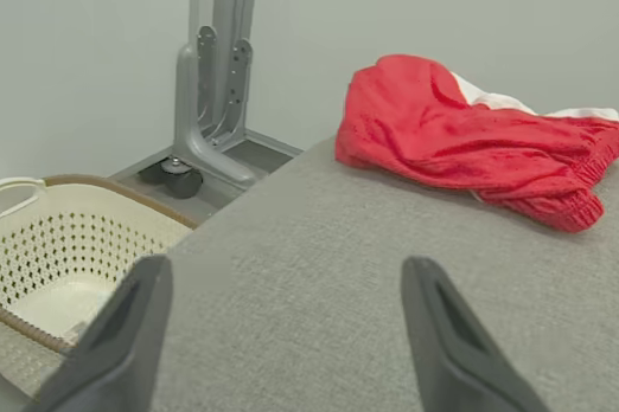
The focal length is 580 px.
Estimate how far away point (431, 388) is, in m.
0.09
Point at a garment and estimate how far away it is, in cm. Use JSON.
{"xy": [523, 142], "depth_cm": 37.2}
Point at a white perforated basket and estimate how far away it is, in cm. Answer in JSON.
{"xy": [33, 261], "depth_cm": 73.2}
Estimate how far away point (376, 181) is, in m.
0.39
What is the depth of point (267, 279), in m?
0.30
